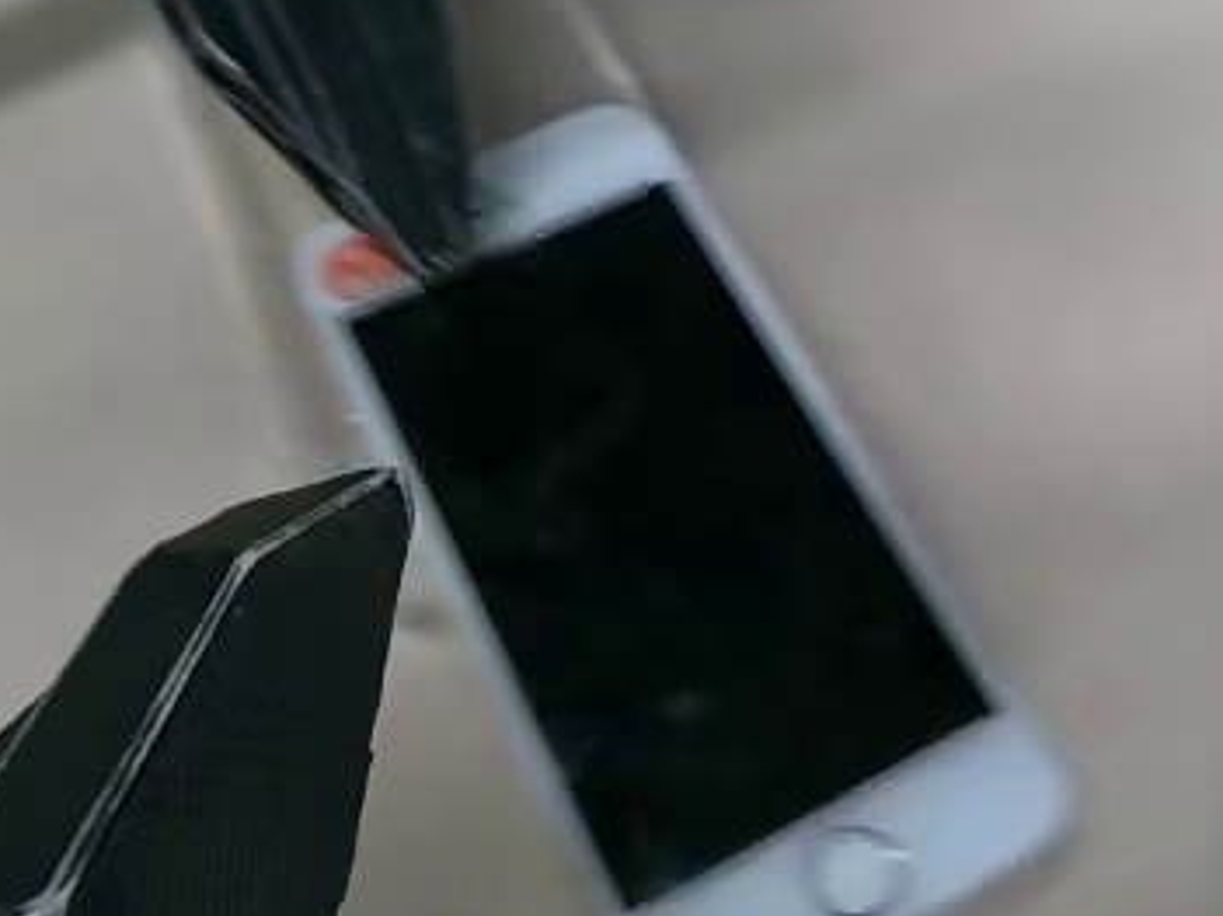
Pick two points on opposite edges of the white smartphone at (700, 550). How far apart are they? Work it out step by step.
Actual size ~ 5.5 cm
Endpoints: (484, 654), (871, 468)
Size in the image = sqrt((871 - 484)**2 + (654 - 468)**2) = 429 px
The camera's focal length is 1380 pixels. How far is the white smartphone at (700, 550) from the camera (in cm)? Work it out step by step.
Distance = focal length * actual size / size in the image = 1380 * 5.5 / 429 = 17.7 cm
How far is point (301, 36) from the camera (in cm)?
15.8
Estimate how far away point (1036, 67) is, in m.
0.219
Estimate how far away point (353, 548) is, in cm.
9.1
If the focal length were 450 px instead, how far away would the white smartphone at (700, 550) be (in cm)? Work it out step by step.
Distance = focal length * actual size / size in the image = 450 * 5.5 / 429 = 5.8 cm
